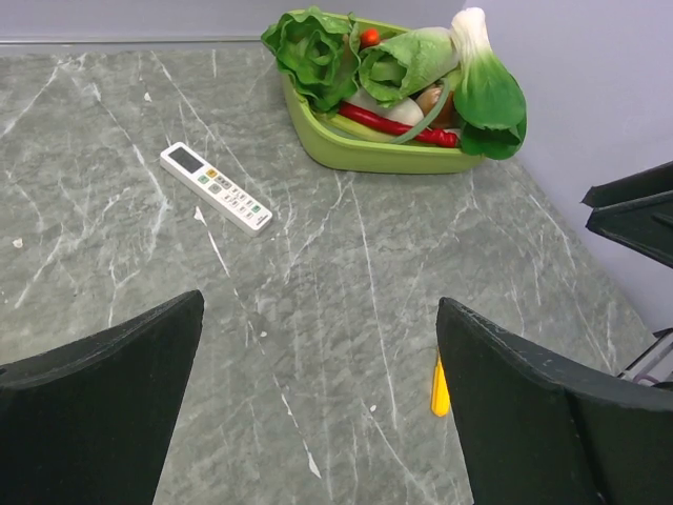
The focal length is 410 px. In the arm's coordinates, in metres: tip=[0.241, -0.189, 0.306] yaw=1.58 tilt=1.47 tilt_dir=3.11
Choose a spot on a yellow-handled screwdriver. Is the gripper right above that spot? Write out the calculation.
Yellow-handled screwdriver: pixel (440, 405)
Going straight down, the gripper lands at: (218, 434)
Gap right in the image ~ 0.236 m
Gap up in the image ~ 0.046 m
Image right, in the arm's axes = (cos(yaw), sin(yaw)) = (cos(1.58), sin(1.58)) = (-0.009, 1.000)
Image up, in the arm's axes = (-sin(yaw), cos(yaw)) = (-1.000, -0.009)
Move = gap right * image right + gap up * image up = 0.236 * (-0.009, 1.000) + 0.046 * (-1.000, -0.009) = (-0.048, 0.236) m
Target = tip + move = (0.241, -0.189) + (-0.048, 0.236) = (0.193, 0.047) m
Length of the move = sqrt((-0.048)**2 + 0.236**2) = 0.241 m
Lined up (within 0.02 m)? 0.241 >= 0.02, so no
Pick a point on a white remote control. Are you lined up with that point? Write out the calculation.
White remote control: pixel (195, 173)
Going straight down, the gripper lands at: (218, 434)
Gap right in the image ~ -0.077 m
Gap up in the image ~ 0.280 m
Image right, in the arm's axes = (cos(yaw), sin(yaw)) = (cos(1.58), sin(1.58)) = (-0.009, 1.000)
Image up, in the arm's axes = (-sin(yaw), cos(yaw)) = (-1.000, -0.009)
Move = gap right * image right + gap up * image up = -0.077 * (-0.009, 1.000) + 0.280 * (-1.000, -0.009) = (-0.279, -0.080) m
Target = tip + move = (0.241, -0.189) + (-0.279, -0.080) = (-0.038, -0.269) m
Length of the move = sqrt((-0.279)**2 + (-0.080)**2) = 0.290 m
Lined up (within 0.02 m)? 0.290 >= 0.02, so no
